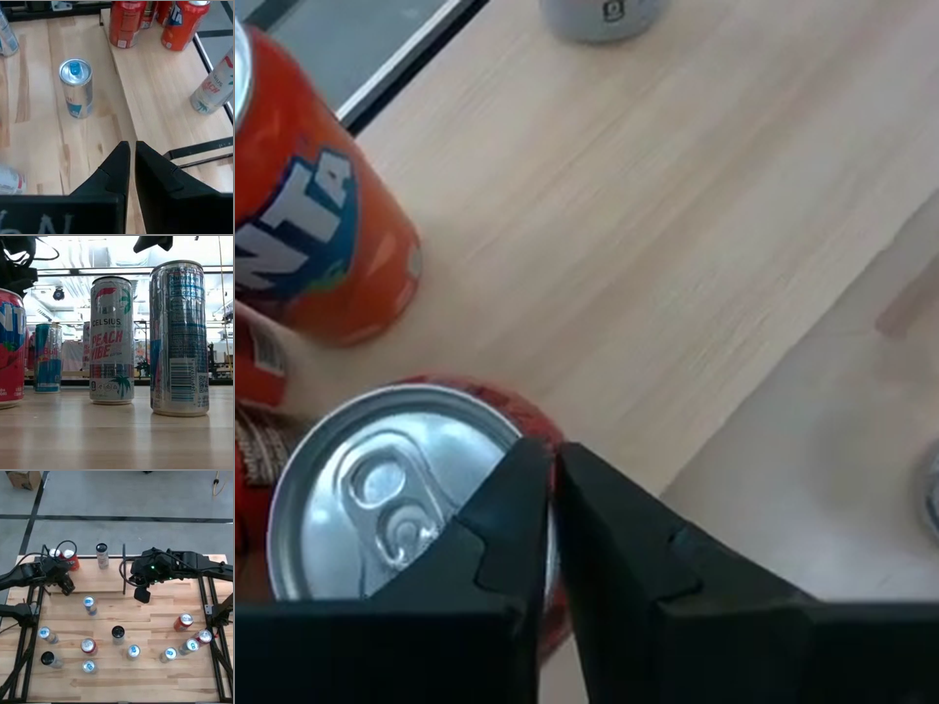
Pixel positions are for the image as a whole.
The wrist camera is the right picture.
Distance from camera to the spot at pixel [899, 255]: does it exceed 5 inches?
yes
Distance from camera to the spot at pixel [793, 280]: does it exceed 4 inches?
yes
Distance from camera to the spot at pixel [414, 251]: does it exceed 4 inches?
yes
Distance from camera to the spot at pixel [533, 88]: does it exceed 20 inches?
no
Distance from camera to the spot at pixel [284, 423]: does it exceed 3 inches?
yes
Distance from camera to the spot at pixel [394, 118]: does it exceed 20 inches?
no
